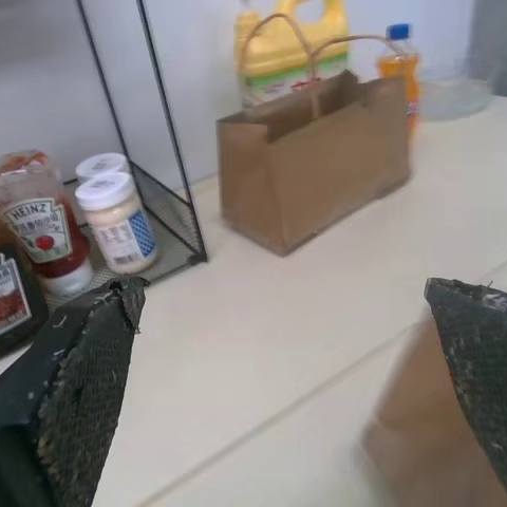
Q: Confirm or deny: the brown paper bag seen at <305, 157> is wider than 6.9cm. Answer yes or no.
A: Yes.
Q: I'm curious how long the brown paper bag seen at <305, 157> is.
A: 22.1cm.
Q: Which object lies further away from the lens, the brown paper bag seen at <305, 157> or the bottle seen at <392, 63>?
A: The bottle.
